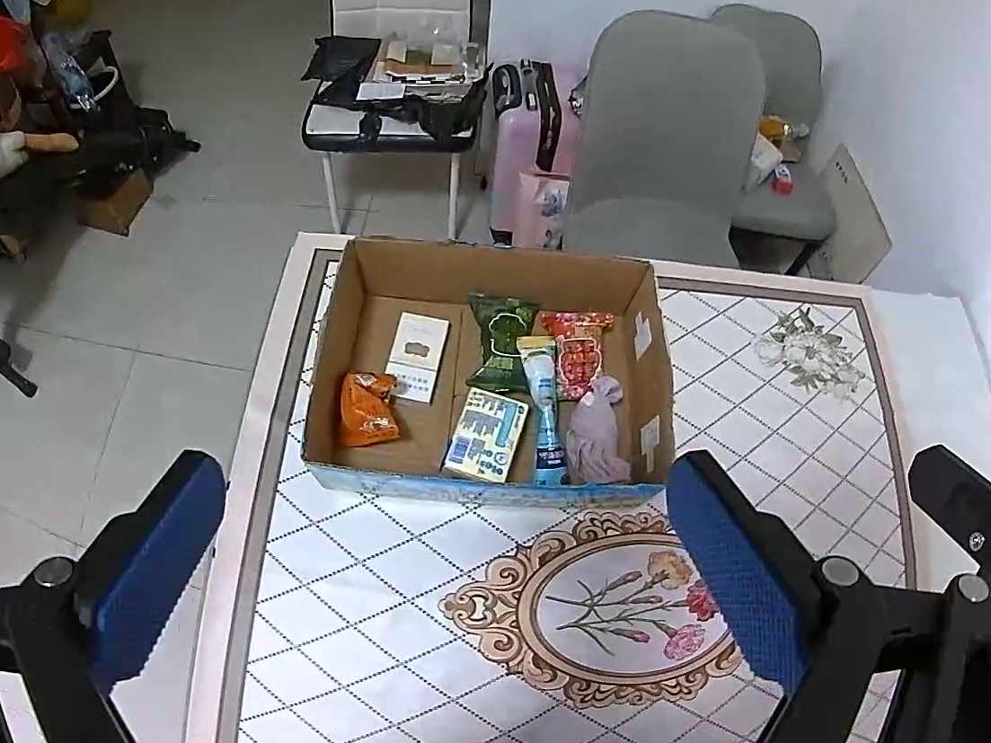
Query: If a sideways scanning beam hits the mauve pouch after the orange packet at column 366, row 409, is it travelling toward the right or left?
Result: Right
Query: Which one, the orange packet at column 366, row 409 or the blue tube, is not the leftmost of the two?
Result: The blue tube
